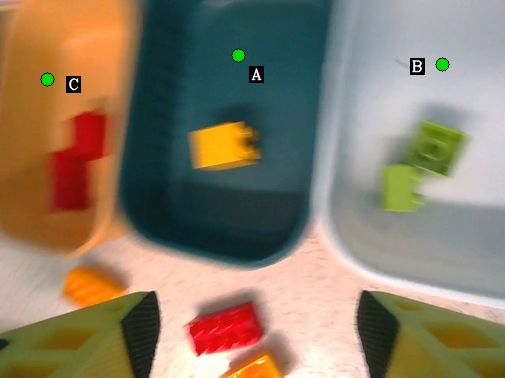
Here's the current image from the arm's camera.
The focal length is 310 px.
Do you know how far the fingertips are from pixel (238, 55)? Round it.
26 centimeters
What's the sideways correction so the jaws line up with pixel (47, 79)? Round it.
left: 23 centimeters
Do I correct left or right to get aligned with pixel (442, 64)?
right
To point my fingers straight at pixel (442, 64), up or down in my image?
up
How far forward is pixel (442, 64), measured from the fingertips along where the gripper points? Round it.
18 centimeters
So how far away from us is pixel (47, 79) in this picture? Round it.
34 centimeters
